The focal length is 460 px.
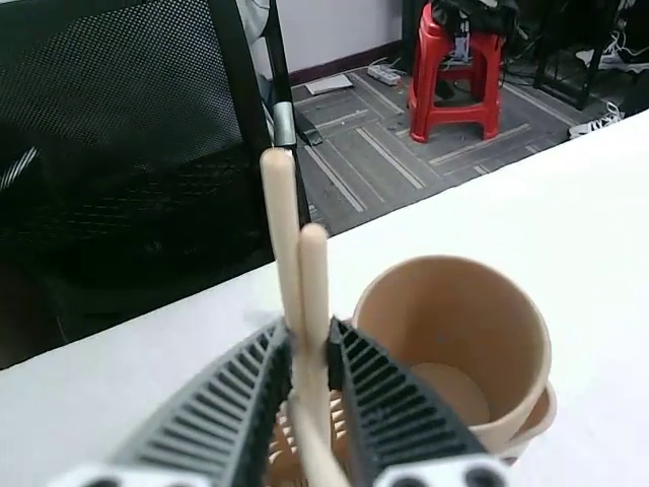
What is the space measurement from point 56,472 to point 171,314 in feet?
0.504

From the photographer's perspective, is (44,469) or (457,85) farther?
(457,85)

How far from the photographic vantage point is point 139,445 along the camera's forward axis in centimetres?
8.4

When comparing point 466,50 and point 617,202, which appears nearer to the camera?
point 617,202

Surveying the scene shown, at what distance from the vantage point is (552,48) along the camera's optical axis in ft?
5.790

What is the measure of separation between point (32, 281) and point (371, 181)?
0.993m

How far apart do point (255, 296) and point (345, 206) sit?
0.970m

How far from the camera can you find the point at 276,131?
0.795m

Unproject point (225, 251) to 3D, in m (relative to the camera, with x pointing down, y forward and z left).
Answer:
(0.014, 0.767, 0.166)

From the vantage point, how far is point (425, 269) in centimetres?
20.7

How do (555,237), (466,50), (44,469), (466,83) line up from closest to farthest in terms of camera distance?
(44,469) < (555,237) < (466,50) < (466,83)

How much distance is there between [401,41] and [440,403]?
2.015 meters

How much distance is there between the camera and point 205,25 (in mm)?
519

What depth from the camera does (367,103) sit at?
1770mm

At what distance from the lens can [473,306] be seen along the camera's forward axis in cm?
20.9

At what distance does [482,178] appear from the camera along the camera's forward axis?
520 millimetres

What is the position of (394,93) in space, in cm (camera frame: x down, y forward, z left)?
(-58.3, 179.4, -27.4)

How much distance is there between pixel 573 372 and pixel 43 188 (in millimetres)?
665

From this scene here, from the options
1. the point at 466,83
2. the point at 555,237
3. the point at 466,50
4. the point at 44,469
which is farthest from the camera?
the point at 466,83

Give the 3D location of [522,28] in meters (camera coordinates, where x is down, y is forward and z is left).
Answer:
(-0.815, 1.750, -0.754)

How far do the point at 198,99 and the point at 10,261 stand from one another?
392 mm

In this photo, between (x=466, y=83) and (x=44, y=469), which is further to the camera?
(x=466, y=83)

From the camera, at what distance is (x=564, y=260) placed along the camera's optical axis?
0.430 meters
